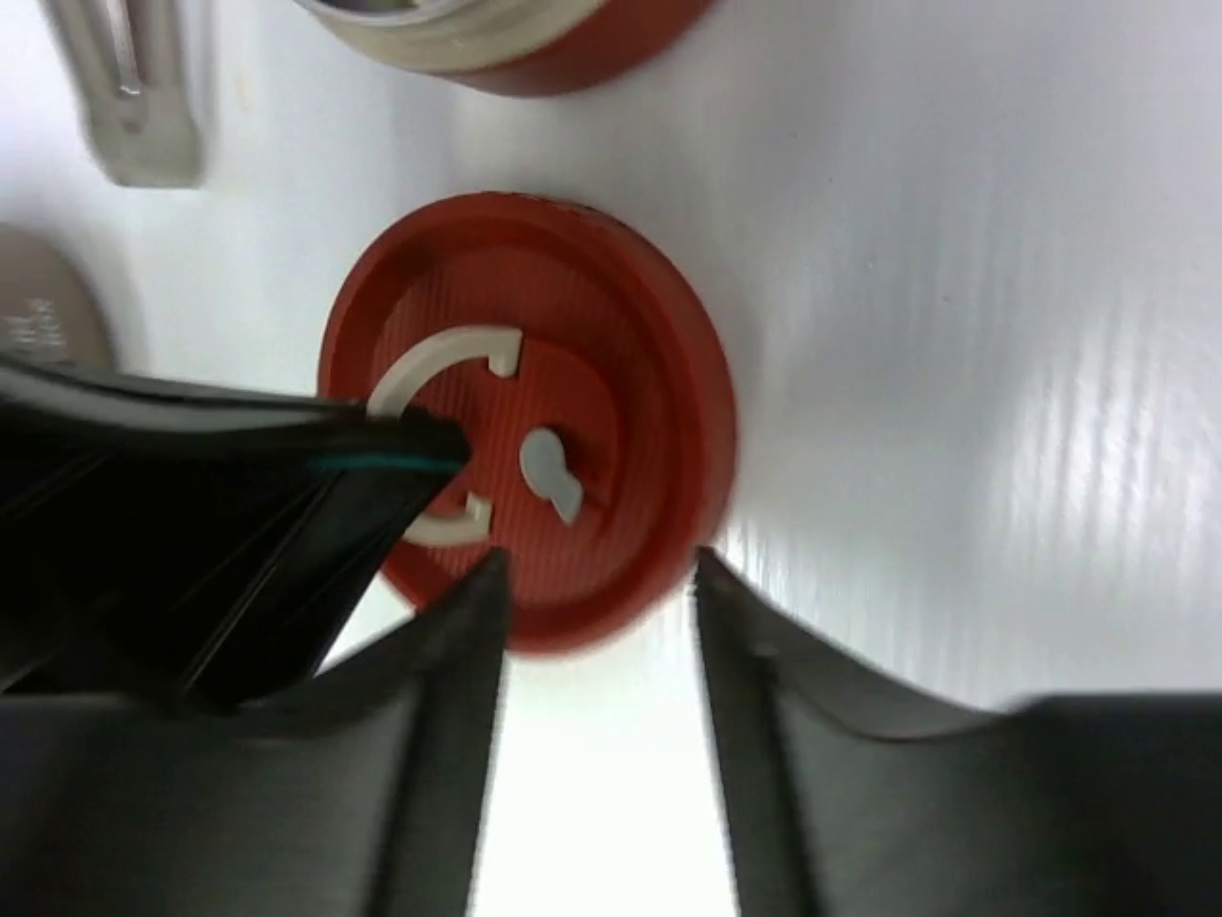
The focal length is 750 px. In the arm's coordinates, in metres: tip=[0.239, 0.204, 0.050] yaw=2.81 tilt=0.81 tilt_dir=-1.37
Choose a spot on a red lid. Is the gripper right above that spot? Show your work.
Red lid: pixel (621, 373)
Spot straight below the gripper: (651, 532)
Error right in the picture: about -0.008 m
Error up in the picture: about 0.036 m
Picture right, in the arm's axes = (cos(yaw), sin(yaw)) = (cos(2.81), sin(2.81)) = (-0.946, 0.326)
Picture up, in the arm's axes = (-sin(yaw), cos(yaw)) = (-0.326, -0.946)
Move = error right * picture right + error up * picture up = -0.008 * (-0.946, 0.326) + 0.036 * (-0.326, -0.946) = (-0.004, -0.037) m
Goal = tip + move = (0.239, 0.204) + (-0.004, -0.037) = (0.235, 0.167) m
Distance to move = sqrt((-0.004)^2 + (-0.037)^2) = 0.037 m
Lined up (within 0.02 m)? 0.037 >= 0.02, so no
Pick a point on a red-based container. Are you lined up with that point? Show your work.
Red-based container: pixel (493, 46)
Spot straight below the gripper: (651, 532)
Error right in the picture: about -0.017 m
Error up in the picture: about 0.097 m
Picture right, in the arm's axes = (cos(yaw), sin(yaw)) = (cos(2.81), sin(2.81)) = (-0.946, 0.326)
Picture up, in the arm's axes = (-sin(yaw), cos(yaw)) = (-0.326, -0.946)
Move = error right * picture right + error up * picture up = -0.017 * (-0.946, 0.326) + 0.097 * (-0.326, -0.946) = (-0.016, -0.097) m
Goal = tip + move = (0.239, 0.204) + (-0.016, -0.097) = (0.223, 0.107) m
Distance to move = sqrt((-0.016)^2 + (-0.097)^2) = 0.098 m
Lined up (within 0.02 m)? 0.098 >= 0.02, so no
